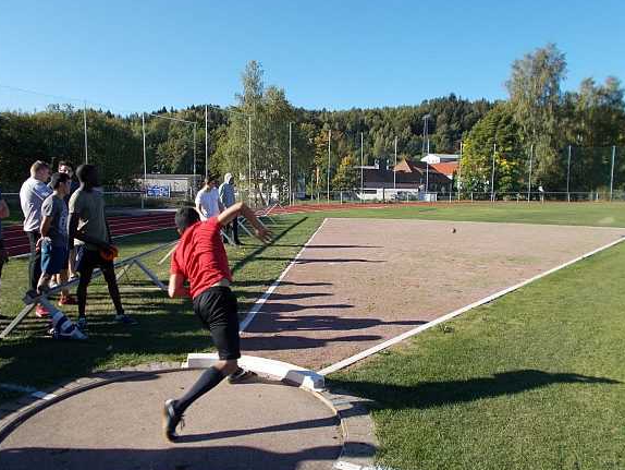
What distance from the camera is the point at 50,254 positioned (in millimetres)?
6390

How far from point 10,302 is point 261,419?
5.33 m

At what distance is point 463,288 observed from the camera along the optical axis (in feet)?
29.1

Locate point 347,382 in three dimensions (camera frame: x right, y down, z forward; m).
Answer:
(0.33, 1.37, 4.51)

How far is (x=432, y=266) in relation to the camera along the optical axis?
11.2 metres

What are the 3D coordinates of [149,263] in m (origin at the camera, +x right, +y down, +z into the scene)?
(-3.70, 0.64, 10.97)

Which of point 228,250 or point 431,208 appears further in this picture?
point 431,208

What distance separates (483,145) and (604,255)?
191 ft

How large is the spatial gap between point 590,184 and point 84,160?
65563mm

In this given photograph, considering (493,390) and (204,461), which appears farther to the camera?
(493,390)

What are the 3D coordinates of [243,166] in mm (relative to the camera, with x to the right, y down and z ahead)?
(-6780, -6721, 47321)

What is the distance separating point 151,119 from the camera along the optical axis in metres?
29.3

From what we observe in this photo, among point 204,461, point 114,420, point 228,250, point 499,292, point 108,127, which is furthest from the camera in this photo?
point 108,127

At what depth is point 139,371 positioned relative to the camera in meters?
4.71

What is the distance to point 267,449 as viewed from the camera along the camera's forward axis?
11.0ft

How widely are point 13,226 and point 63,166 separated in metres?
14.9

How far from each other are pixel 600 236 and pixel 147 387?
63.6ft

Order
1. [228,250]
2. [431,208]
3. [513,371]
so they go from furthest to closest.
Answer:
[431,208]
[228,250]
[513,371]

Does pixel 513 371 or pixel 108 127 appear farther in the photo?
pixel 108 127

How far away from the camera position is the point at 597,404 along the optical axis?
4052 mm

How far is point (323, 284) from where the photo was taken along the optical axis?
9188 mm

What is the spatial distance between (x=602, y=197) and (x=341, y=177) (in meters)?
34.2

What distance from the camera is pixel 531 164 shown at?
2545 inches
